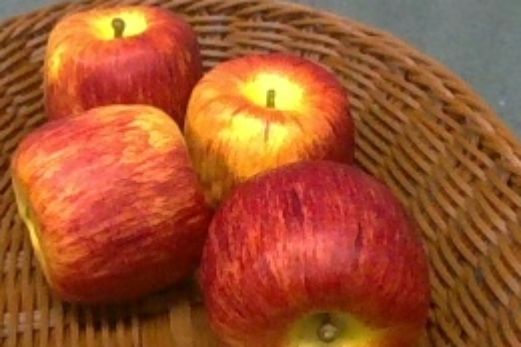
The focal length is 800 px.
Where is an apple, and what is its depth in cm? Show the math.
Location: (115, 199)
Edge pixels: (79, 115), (145, 294)
Size in pixels = √((145 − 79)² + (294 − 115)²) = 191 px
Real size ≈ 6.5 cm
Depth = focal length × real size ÷ size in pixels = 800 × 6.5 ÷ 191 = 27.2 cm
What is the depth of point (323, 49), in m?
0.38
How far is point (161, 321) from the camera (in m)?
0.28
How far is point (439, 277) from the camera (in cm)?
28.9
